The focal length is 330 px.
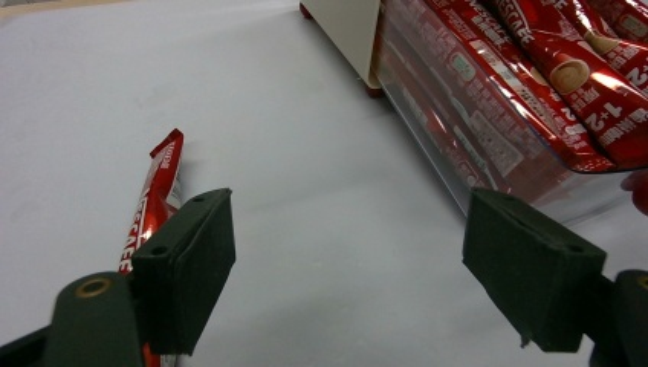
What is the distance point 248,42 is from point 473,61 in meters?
0.19

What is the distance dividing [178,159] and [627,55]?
21.2 cm

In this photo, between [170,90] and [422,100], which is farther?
[170,90]

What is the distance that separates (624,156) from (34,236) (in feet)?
0.85

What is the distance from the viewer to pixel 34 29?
0.27 meters

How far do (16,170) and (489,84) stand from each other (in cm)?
23.3

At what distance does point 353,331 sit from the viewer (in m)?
0.13

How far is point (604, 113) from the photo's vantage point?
13.7 cm

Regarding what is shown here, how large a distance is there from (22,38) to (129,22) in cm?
7.9

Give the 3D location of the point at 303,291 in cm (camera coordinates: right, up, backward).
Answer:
(-0.9, -4.4, -13.6)

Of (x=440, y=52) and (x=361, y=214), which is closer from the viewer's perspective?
(x=440, y=52)

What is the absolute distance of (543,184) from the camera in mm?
111

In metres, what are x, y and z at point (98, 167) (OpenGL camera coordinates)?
(-0.122, 0.009, -0.178)

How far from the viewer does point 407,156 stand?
7.31 inches

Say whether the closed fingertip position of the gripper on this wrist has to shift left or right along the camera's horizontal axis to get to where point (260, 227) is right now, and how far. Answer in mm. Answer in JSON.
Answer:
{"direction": "left", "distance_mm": 39}

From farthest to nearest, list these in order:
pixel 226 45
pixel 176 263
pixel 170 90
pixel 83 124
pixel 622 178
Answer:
pixel 226 45 → pixel 170 90 → pixel 83 124 → pixel 622 178 → pixel 176 263

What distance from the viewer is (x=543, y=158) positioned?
0.11 m

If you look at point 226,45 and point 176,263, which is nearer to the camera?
point 176,263

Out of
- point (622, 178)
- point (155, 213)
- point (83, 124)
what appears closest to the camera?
point (622, 178)

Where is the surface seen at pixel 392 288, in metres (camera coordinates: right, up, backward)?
(0.028, -0.043, -0.138)

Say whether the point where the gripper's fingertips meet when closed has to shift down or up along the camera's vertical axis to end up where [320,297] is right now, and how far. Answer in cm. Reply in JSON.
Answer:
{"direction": "down", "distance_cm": 3.9}

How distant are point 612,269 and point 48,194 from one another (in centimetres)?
26.4

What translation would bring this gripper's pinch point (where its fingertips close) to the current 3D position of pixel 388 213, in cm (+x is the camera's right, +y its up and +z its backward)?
(2.2, -0.7, -4.8)

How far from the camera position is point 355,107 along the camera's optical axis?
0.21 metres

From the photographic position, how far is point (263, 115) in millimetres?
206

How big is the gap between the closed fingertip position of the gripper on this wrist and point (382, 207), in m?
0.05

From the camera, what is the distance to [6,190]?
16.7cm
